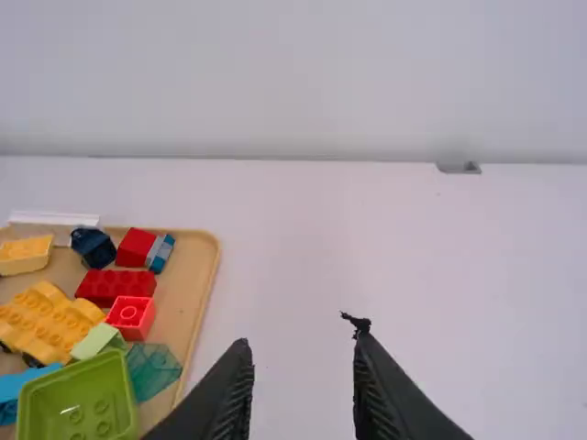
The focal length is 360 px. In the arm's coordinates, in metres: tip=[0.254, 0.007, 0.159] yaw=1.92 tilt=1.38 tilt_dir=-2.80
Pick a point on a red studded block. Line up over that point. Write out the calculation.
Red studded block: pixel (138, 242)
Going straight down, the gripper lands: below the image
Offset right in the image ~ -0.169 m
Offset up in the image ~ 0.231 m
Image right, in the arm's axes = (cos(yaw), sin(yaw)) = (cos(1.92), sin(1.92)) = (-0.342, 0.940)
Image up, in the arm's axes = (-sin(yaw), cos(yaw)) = (-0.940, -0.342)
Move = offset right * image right + offset up * image up = -0.169 * (-0.342, 0.940) + 0.231 * (-0.940, -0.342) = (-0.159, -0.238) m
Goal = tip + move = (0.254, 0.007) + (-0.159, -0.238) = (0.095, -0.231) m
Distance to move = sqrt((-0.159)**2 + (-0.238)**2) = 0.286 m
Lined up already (within 0.02 m)? 0.286 >= 0.02, so no
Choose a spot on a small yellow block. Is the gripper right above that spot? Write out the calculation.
Small yellow block: pixel (21, 256)
Going straight down, the gripper lands: below the image
Offset right in the image ~ -0.282 m
Offset up in the image ~ 0.212 m
Image right, in the arm's axes = (cos(yaw), sin(yaw)) = (cos(1.92), sin(1.92)) = (-0.342, 0.940)
Image up, in the arm's axes = (-sin(yaw), cos(yaw)) = (-0.940, -0.342)
Move = offset right * image right + offset up * image up = -0.282 * (-0.342, 0.940) + 0.212 * (-0.940, -0.342) = (-0.103, -0.338) m
Goal = tip + move = (0.254, 0.007) + (-0.103, -0.338) = (0.151, -0.331) m
Distance to move = sqrt((-0.103)**2 + (-0.338)**2) = 0.353 m
Lined up (within 0.02 m)? 0.353 >= 0.02, so no
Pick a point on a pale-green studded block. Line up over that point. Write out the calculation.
Pale-green studded block: pixel (103, 338)
Going straight down, the gripper lands: below the image
Offset right in the image ~ -0.155 m
Offset up in the image ~ 0.113 m
Image right, in the arm's axes = (cos(yaw), sin(yaw)) = (cos(1.92), sin(1.92)) = (-0.342, 0.940)
Image up, in the arm's axes = (-sin(yaw), cos(yaw)) = (-0.940, -0.342)
Move = offset right * image right + offset up * image up = -0.155 * (-0.342, 0.940) + 0.113 * (-0.940, -0.342) = (-0.053, -0.184) m
Goal = tip + move = (0.254, 0.007) + (-0.053, -0.184) = (0.201, -0.177) m
Distance to move = sqrt((-0.053)**2 + (-0.184)**2) = 0.191 m
Lined up already (within 0.02 m)? 0.191 >= 0.02, so no
